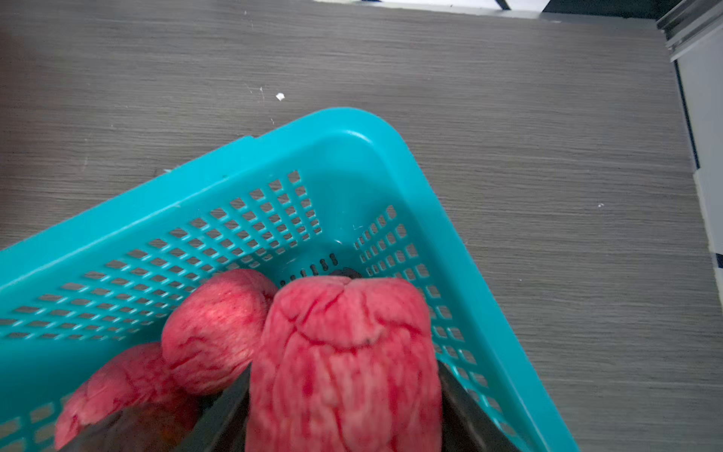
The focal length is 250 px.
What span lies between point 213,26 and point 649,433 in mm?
497

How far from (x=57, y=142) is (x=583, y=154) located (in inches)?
18.96

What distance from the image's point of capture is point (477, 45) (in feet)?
0.850

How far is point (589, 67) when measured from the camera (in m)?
0.255

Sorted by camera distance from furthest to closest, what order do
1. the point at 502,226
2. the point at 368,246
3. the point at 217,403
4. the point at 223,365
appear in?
1. the point at 502,226
2. the point at 368,246
3. the point at 223,365
4. the point at 217,403

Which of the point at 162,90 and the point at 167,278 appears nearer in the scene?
the point at 167,278

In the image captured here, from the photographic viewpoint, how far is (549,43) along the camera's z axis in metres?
0.261

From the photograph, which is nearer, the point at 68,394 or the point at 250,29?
the point at 68,394

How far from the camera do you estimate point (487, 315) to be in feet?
0.329

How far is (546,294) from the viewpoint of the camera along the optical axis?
0.208 meters

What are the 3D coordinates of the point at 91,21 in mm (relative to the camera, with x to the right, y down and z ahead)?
(-264, -195, 256)

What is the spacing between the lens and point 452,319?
11.5cm

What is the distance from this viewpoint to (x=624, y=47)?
0.260m

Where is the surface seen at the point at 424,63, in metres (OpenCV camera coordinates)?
(0.073, -0.153, 0.253)

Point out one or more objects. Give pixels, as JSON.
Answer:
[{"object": "wrinkled pink-red apple", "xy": [344, 333]}]

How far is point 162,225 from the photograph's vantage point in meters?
0.109

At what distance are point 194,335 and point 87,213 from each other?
0.234 feet

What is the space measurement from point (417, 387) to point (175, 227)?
11.4 cm
